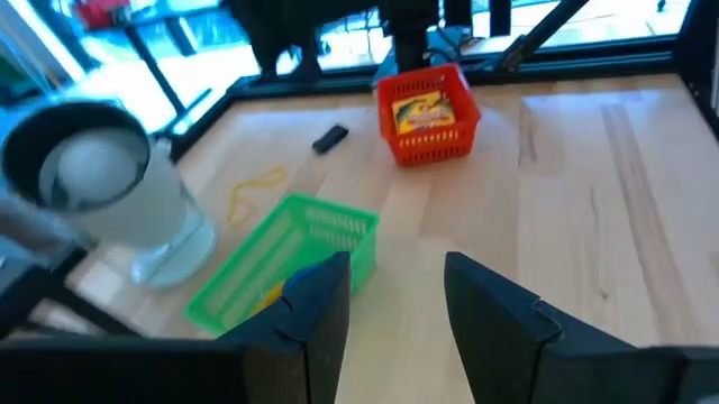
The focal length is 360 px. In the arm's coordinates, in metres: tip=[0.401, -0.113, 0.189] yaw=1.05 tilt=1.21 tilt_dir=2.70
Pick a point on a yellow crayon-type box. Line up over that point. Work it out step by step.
Yellow crayon-type box: at (421, 108)
Where the gripper would land: below the picture
Error right in the picture ≈ 0.041 m
Error up in the picture ≈ 0.395 m
Picture right, in the arm's axes = (cos(yaw), sin(yaw)) = (cos(1.05), sin(1.05)) = (0.498, 0.867)
Picture up, in the arm's axes = (-sin(yaw), cos(yaw)) = (-0.867, 0.498)
Move = error right × picture right + error up × picture up = 0.041 × (0.498, 0.867) + 0.395 × (-0.867, 0.498) = (-0.322, 0.232) m
New position = tip + move = (0.401, -0.113) + (-0.322, 0.232) = (0.079, 0.119) m
Distance to move = √((-0.322)² + 0.232²) = 0.397 m
Lined up before moving (within 0.02 m)? 0.397 ≥ 0.02, so no
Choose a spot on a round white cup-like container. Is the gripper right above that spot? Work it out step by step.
Round white cup-like container: at (102, 185)
Where the gripper would land: below the picture
Error right in the picture ≈ -0.256 m
Error up in the picture ≈ 0.179 m
Picture right, in the arm's axes = (cos(yaw), sin(yaw)) = (cos(1.05), sin(1.05)) = (0.498, 0.867)
Picture up, in the arm's axes = (-sin(yaw), cos(yaw)) = (-0.867, 0.498)
Move = error right × picture right + error up × picture up = -0.256 × (0.498, 0.867) + 0.179 × (-0.867, 0.498) = (-0.283, -0.133) m
New position = tip + move = (0.401, -0.113) + (-0.283, -0.133) = (0.118, -0.246) m
Distance to move = √((-0.283)² + (-0.133)²) = 0.313 m
Lined up (within 0.02 m)? 0.313 ≥ 0.02, so no
